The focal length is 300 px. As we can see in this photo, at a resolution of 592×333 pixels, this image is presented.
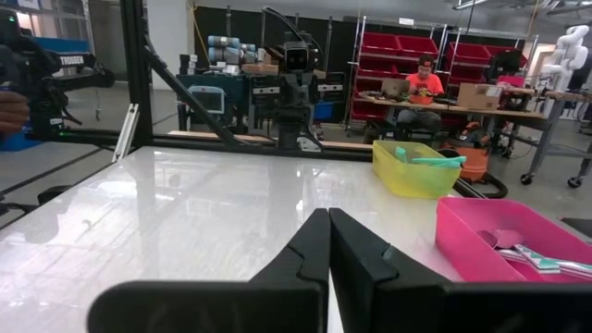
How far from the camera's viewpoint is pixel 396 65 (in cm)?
418.7

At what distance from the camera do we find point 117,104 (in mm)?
4618

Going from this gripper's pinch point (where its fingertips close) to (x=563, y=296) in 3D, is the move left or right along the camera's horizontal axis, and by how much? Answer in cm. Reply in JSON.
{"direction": "right", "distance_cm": 2.1}

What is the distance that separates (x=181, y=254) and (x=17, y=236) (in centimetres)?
20.4

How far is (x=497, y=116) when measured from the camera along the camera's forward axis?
10.165 feet

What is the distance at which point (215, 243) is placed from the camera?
39.0 cm

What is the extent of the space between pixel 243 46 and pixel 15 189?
7.304ft

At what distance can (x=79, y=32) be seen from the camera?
3953 mm

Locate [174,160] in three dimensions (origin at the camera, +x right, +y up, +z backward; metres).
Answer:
(-0.275, 0.018, -0.667)

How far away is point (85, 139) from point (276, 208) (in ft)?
1.89

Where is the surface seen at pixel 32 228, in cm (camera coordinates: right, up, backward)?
(-34.0, -7.8, -38.0)

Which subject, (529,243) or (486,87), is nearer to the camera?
(529,243)

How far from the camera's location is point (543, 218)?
0.39 m

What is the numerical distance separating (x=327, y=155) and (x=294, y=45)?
11.73 inches

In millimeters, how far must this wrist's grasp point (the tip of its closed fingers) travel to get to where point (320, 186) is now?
495

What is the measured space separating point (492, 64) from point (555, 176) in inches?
62.30

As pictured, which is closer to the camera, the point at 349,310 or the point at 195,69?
the point at 349,310

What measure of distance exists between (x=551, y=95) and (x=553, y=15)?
178.6 cm

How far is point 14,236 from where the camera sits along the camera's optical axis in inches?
14.26

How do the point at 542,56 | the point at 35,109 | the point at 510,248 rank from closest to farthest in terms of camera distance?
the point at 510,248 < the point at 35,109 < the point at 542,56

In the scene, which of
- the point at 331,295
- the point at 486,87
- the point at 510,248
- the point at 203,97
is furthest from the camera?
the point at 486,87

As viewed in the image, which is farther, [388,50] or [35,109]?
[388,50]

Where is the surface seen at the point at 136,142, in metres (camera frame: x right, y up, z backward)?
(-0.392, 0.062, -0.725)

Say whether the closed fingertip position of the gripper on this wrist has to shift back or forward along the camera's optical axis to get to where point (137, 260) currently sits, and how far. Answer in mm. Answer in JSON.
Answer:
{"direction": "forward", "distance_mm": 236}

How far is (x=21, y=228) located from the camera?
0.38 meters

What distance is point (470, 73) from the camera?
417.7 cm

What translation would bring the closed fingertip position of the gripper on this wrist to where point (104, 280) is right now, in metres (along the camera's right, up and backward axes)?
(-0.212, -0.099, -0.200)
